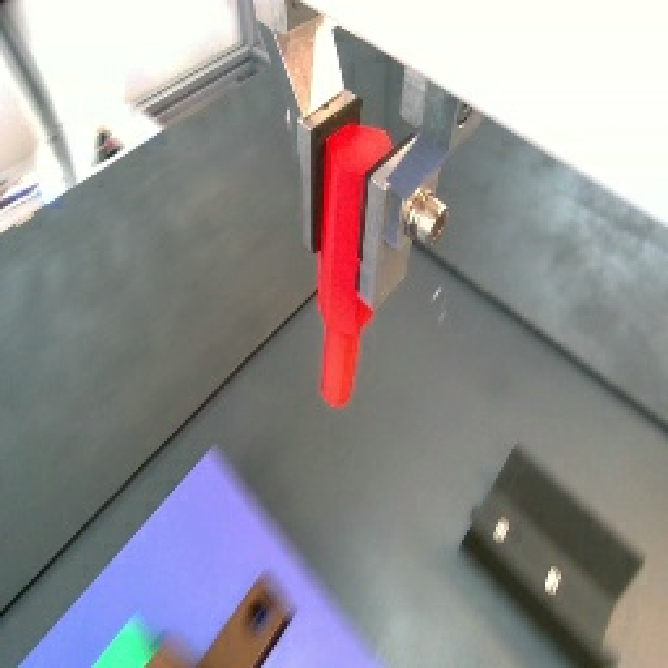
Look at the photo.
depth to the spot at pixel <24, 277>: 36.8 centimetres
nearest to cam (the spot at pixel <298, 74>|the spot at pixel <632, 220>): The spot at pixel <298, 74>
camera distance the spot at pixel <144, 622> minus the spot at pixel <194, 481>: -5.4 centimetres
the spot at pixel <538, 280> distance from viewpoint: 49.6 centimetres
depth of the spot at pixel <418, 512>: 40.0 centimetres
